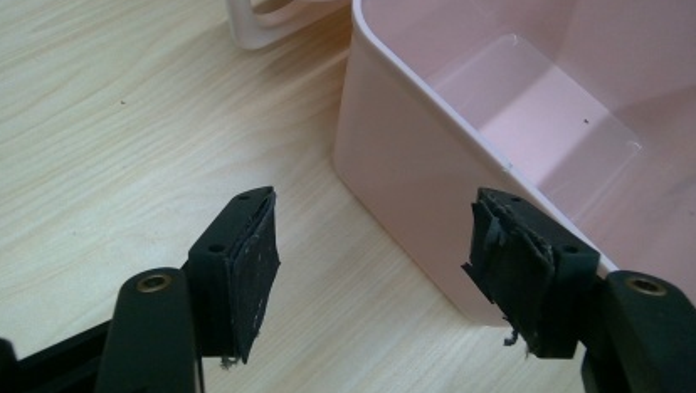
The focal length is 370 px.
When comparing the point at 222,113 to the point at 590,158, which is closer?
the point at 222,113

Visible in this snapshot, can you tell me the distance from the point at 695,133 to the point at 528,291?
278 millimetres

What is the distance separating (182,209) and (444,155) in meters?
0.164

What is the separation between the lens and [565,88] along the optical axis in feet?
0.954

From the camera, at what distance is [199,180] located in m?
0.228

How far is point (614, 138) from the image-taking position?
0.279 m

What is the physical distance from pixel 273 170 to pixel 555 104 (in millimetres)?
222

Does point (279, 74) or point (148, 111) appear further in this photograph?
point (279, 74)

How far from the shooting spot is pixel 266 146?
24.2 cm

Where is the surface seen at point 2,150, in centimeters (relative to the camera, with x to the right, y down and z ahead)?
(-21.0, -2.8, 21.9)

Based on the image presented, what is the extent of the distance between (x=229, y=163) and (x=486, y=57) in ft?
0.706

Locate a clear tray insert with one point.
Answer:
(533, 103)

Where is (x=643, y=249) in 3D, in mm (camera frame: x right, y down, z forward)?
(201, 36, 249)

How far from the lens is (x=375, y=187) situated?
0.652ft

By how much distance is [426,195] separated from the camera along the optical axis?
16.1cm

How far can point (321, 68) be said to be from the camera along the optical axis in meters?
0.271

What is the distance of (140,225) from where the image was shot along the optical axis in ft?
0.700

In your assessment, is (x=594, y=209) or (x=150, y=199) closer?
(x=150, y=199)
